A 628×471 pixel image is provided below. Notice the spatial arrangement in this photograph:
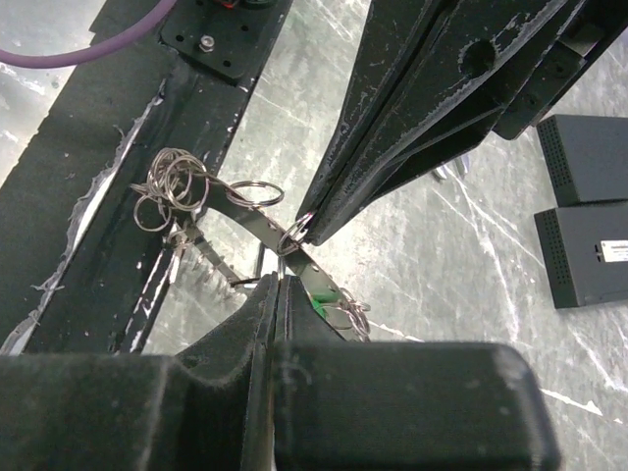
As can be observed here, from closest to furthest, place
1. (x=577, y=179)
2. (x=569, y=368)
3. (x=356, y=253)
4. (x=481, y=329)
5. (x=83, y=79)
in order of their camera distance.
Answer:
(x=83, y=79) < (x=356, y=253) < (x=481, y=329) < (x=569, y=368) < (x=577, y=179)

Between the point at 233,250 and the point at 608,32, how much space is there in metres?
0.252

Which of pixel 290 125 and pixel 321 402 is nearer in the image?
pixel 321 402

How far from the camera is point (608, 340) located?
456 millimetres

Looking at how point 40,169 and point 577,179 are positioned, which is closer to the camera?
point 40,169

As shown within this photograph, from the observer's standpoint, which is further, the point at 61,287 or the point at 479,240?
the point at 479,240

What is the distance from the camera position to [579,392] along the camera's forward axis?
0.423 metres

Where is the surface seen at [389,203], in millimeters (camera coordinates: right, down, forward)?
(67, -28, 382)

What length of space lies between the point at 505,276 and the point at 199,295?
0.958ft

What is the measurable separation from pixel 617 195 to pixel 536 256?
13.1cm

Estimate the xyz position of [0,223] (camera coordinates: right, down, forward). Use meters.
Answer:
(-0.195, -0.008, 0.256)

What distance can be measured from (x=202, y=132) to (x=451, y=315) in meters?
0.263

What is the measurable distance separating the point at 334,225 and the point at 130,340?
7.54 inches

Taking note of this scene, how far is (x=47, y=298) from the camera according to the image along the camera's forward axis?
0.257 meters

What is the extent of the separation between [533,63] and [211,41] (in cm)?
27.7

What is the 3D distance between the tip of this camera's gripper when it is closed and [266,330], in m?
0.055

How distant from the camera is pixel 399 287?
36.7 cm

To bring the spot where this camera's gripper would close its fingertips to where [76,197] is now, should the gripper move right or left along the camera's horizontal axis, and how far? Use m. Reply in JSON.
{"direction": "left", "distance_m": 0.148}

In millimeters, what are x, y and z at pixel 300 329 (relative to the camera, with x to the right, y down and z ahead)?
(-3, 21, 94)

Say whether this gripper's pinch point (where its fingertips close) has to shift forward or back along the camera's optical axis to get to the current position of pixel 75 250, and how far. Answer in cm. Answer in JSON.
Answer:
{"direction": "forward", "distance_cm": 12.1}

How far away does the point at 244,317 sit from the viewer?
0.104m

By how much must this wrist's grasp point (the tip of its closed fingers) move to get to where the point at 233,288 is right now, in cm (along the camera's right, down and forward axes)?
(-4.8, 2.1, 15.9)

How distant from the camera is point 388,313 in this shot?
357 mm

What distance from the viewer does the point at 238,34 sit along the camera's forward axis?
0.351 metres

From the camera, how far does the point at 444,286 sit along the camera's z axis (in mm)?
386

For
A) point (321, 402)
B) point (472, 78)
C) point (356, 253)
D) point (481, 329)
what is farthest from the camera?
point (481, 329)

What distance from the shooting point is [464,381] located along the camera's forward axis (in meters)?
0.033
